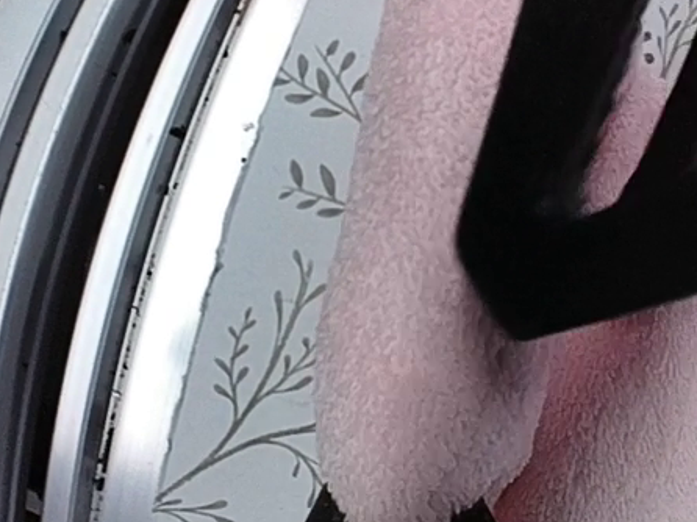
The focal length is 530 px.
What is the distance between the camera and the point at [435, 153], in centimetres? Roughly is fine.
8 centimetres

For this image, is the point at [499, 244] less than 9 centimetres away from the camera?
yes

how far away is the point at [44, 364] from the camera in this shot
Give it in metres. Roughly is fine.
0.13 metres

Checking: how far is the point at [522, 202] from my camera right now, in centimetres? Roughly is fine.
6 centimetres

